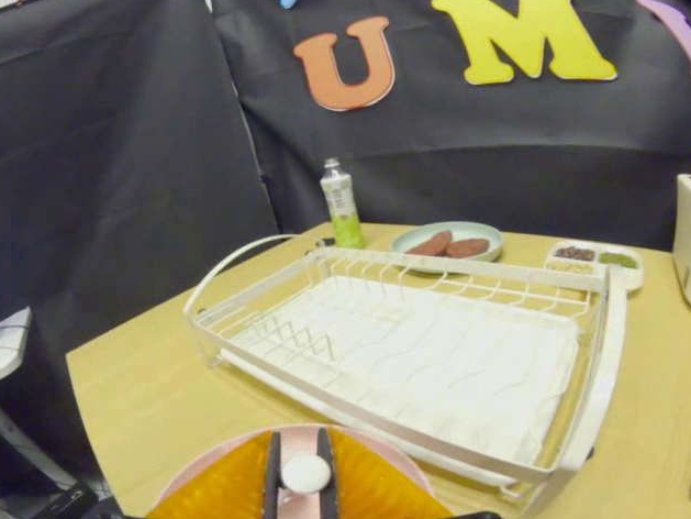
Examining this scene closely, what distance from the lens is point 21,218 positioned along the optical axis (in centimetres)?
60.0

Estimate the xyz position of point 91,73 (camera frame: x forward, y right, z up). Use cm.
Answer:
(64.9, -66.4, 63.2)

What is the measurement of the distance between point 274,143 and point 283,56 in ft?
1.077

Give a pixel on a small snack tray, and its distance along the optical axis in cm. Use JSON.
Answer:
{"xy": [594, 258], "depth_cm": 47.8}

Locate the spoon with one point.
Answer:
[305, 473]

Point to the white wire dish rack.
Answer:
[424,351]

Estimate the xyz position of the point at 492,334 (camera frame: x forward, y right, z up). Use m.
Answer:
(0.350, 0.160, -0.088)

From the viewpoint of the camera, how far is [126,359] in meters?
0.460

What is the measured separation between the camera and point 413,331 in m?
0.391

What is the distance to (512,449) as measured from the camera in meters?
0.201

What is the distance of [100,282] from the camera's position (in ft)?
2.542

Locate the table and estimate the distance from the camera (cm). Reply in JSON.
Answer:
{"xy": [138, 396], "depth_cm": 35.6}

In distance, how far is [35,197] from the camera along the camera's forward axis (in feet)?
2.039

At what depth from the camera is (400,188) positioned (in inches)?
34.67

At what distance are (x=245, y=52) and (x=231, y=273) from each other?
806 millimetres

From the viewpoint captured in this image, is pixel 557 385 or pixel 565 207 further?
pixel 565 207

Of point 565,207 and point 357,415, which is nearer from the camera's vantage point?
point 357,415

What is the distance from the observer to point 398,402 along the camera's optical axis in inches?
11.07

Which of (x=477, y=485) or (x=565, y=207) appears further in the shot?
(x=565, y=207)

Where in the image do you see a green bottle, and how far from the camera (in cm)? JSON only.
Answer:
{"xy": [341, 202], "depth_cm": 67.2}

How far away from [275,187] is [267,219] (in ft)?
0.405

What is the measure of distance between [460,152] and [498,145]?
93 mm
